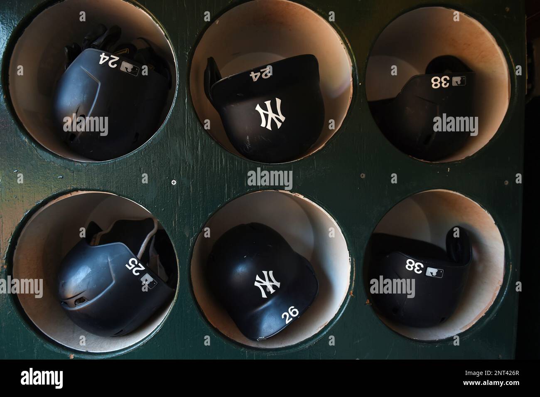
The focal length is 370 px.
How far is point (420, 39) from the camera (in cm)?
80.4
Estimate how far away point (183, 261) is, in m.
0.69
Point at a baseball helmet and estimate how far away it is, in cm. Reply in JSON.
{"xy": [109, 95], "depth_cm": 64.1}
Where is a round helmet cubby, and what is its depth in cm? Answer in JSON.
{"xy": [82, 277], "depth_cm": 66.4}
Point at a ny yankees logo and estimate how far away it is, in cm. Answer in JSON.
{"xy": [271, 114], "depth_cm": 63.9}
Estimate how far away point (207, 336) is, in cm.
68.7
